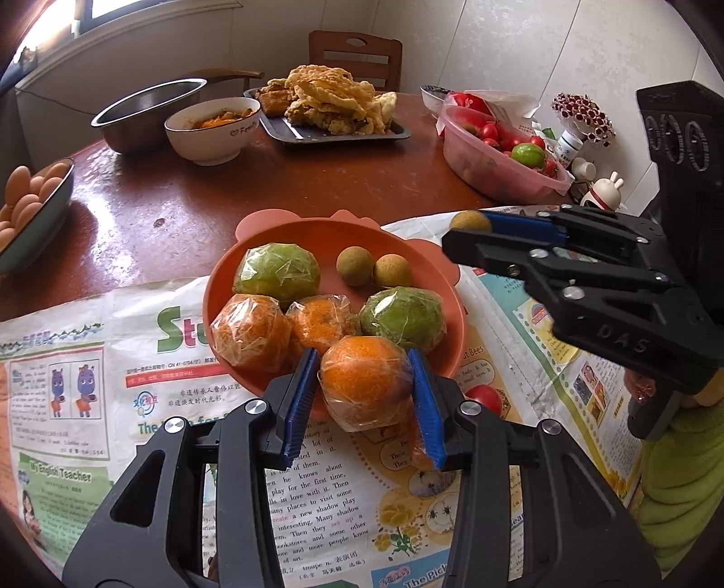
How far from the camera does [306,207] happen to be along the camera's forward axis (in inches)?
9.56

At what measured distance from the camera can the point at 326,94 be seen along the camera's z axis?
11.78 inches

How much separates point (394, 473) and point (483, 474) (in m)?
0.098

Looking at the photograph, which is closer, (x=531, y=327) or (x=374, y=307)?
(x=374, y=307)

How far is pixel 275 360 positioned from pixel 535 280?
0.117 metres

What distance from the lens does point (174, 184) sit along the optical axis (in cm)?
23.5

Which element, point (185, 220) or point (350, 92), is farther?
point (350, 92)

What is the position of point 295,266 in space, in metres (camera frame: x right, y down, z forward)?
(-0.036, -0.013, 0.149)

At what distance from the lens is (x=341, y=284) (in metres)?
0.193

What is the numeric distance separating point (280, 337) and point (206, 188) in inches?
8.19

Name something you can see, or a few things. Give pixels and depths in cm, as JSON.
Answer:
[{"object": "orange plate", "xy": [407, 253], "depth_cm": 19.7}]

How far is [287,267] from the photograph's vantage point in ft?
0.480

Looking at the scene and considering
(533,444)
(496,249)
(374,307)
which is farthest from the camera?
(374,307)

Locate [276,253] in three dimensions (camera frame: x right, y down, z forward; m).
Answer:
(-0.047, -0.020, 0.149)

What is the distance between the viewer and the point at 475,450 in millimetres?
60

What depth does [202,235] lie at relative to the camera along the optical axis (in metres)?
0.202

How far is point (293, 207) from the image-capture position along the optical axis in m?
0.241

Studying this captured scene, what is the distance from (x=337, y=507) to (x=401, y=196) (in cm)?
27.6
